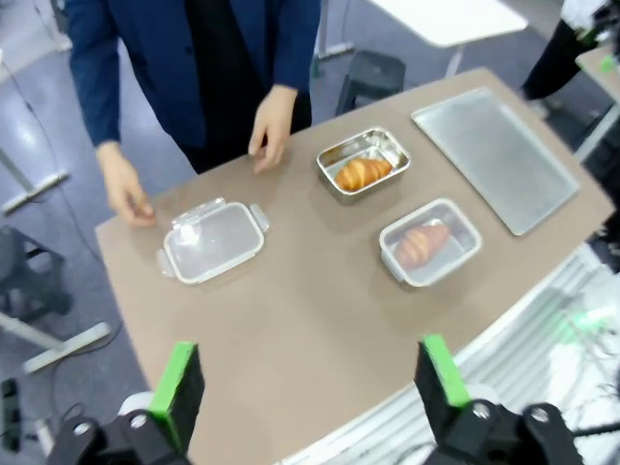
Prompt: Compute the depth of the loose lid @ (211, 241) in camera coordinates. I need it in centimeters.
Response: 75.9 centimeters

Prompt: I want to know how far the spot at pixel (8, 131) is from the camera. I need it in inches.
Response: 81.6 inches

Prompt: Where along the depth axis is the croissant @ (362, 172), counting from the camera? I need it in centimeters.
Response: 80.2 centimeters

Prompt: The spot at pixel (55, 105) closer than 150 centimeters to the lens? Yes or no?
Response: no

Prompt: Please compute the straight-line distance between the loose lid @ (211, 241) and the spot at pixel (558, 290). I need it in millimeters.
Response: 874 millimeters

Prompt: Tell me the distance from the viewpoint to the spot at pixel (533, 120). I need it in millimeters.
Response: 983 millimeters

